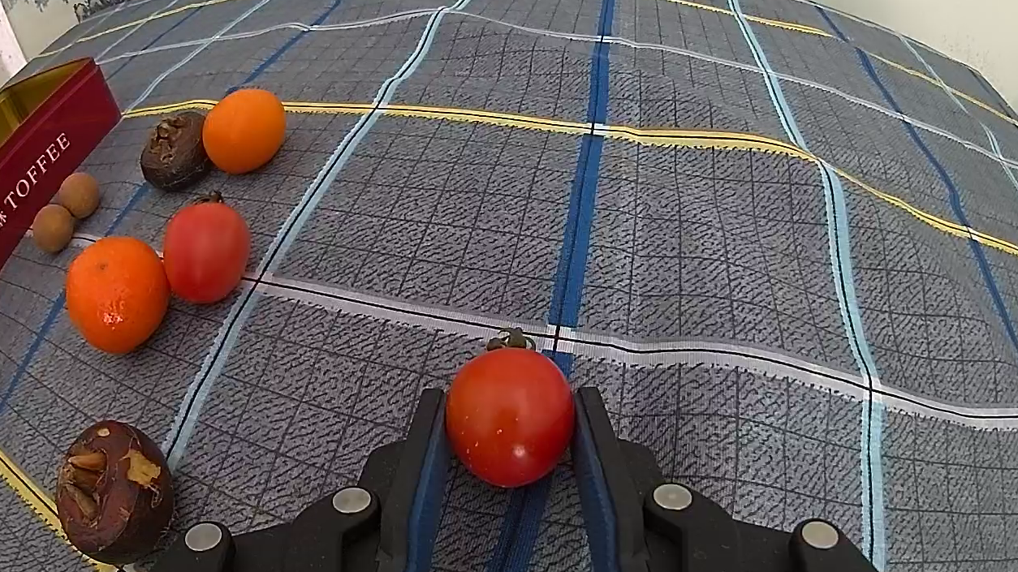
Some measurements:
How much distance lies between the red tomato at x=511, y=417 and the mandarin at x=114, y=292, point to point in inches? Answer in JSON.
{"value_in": 5.1}
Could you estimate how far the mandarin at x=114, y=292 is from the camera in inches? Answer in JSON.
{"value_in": 4.8}
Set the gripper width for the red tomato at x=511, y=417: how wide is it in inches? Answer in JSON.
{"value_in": 1.2}
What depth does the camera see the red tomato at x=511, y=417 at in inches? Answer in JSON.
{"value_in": 3.9}
